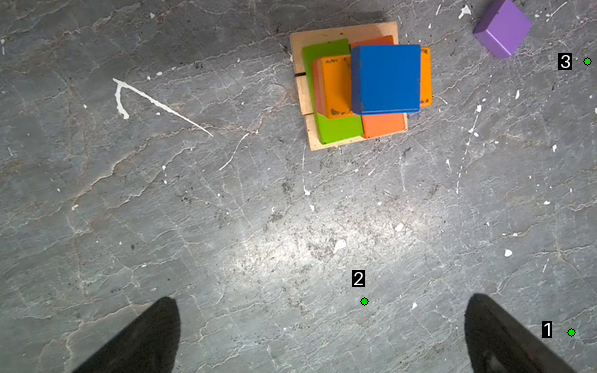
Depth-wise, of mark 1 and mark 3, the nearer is mark 3.
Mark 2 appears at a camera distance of 26.8 centimetres.
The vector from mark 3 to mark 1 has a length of 25.2 centimetres.
